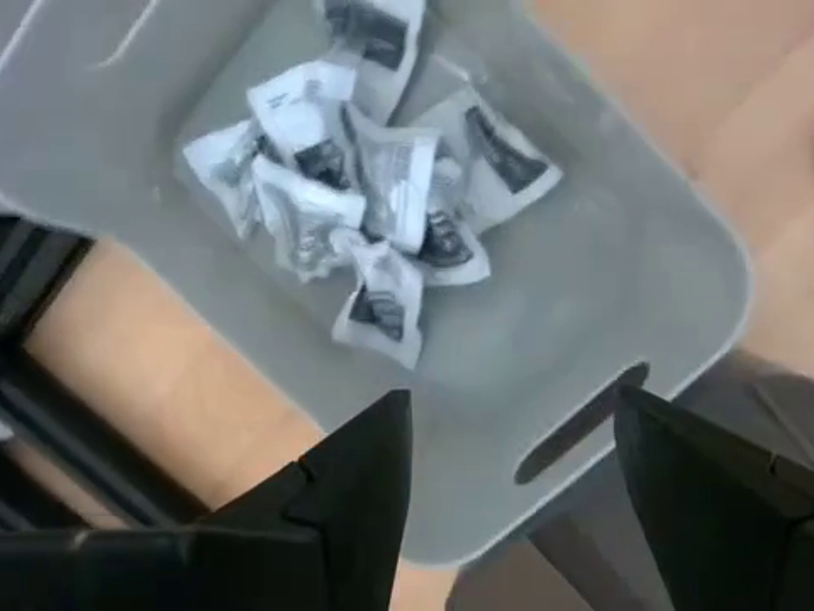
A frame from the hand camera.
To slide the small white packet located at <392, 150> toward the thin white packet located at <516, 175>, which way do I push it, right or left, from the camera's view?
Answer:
right
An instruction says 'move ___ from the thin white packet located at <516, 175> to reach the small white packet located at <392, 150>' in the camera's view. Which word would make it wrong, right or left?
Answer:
right
